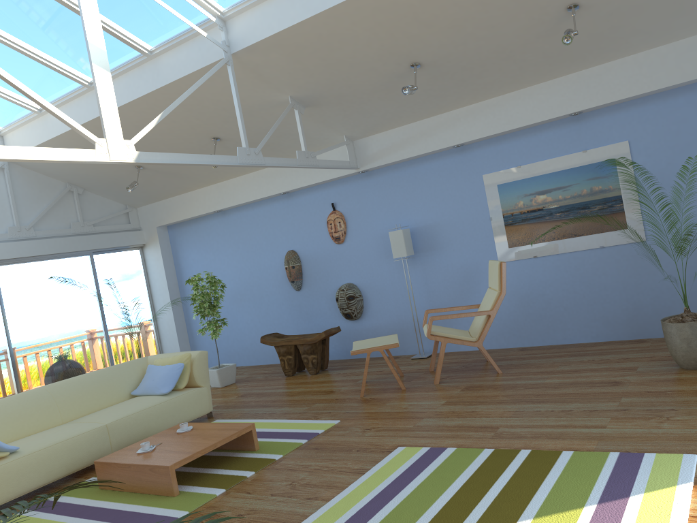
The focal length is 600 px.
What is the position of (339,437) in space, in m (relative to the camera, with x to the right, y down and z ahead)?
(-0.06, 1.28, 4.40)

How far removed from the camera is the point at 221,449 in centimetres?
460

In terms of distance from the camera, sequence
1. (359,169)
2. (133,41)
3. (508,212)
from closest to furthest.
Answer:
(133,41) < (508,212) < (359,169)

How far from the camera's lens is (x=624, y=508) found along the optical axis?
8.52 ft

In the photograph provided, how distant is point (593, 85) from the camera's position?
548cm

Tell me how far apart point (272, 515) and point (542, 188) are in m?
4.18

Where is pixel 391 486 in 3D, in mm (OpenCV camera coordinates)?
(237, 1232, 3305)

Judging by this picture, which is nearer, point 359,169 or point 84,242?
point 359,169

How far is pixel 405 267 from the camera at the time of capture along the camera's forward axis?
22.9 feet

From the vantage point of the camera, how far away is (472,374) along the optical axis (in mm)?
5561

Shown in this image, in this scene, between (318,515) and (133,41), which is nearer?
(318,515)

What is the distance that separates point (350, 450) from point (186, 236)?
561 cm

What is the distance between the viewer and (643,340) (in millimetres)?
5604

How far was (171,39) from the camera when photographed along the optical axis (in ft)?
18.7

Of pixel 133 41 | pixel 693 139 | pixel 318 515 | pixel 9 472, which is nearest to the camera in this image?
pixel 318 515

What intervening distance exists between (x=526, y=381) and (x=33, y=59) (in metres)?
5.59

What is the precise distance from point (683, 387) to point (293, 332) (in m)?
4.93

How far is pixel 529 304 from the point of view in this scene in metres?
6.23

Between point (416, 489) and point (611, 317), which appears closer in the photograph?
point (416, 489)

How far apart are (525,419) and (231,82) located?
12.2 ft

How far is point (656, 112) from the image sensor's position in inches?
213

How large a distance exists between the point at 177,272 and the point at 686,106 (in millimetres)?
6875

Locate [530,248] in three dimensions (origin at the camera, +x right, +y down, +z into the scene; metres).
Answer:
(1.85, -0.13, 6.15)
